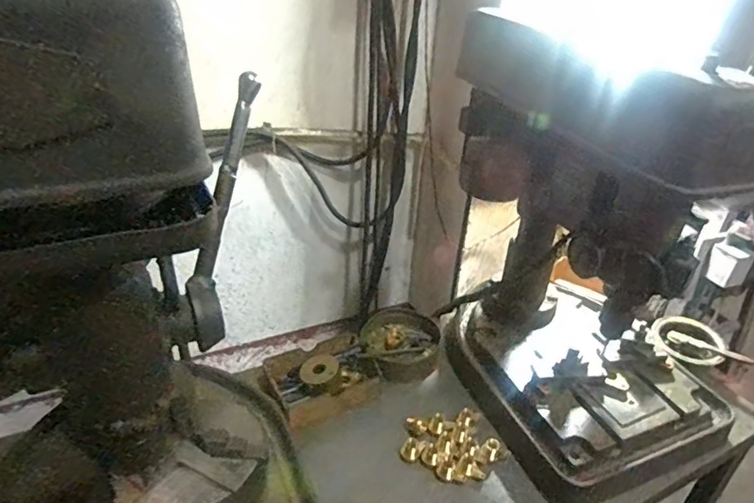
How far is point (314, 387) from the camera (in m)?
0.841
